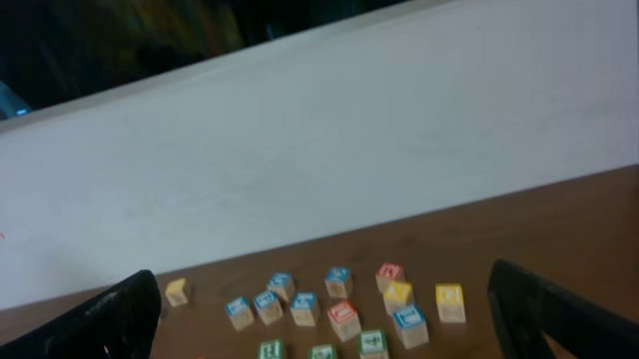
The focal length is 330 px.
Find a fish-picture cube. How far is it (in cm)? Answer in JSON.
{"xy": [409, 319], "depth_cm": 37.5}
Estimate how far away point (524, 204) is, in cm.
58.6
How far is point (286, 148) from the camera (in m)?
0.600
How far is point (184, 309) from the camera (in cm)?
54.8
